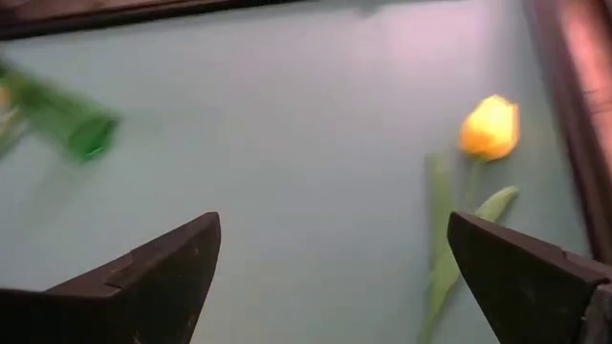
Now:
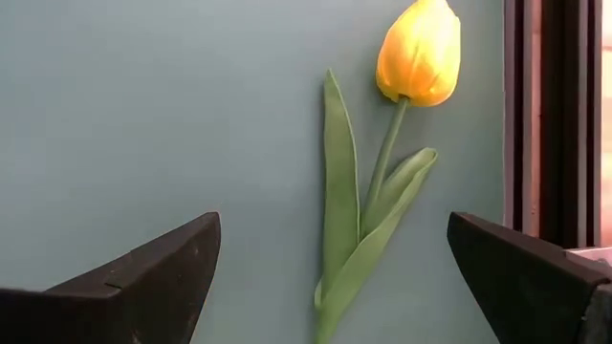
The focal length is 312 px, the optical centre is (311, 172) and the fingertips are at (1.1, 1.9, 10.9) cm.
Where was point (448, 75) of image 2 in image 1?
[503, 136]
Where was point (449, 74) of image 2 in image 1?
[504, 135]
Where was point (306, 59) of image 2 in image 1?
[416, 146]
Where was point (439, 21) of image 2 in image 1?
[492, 108]
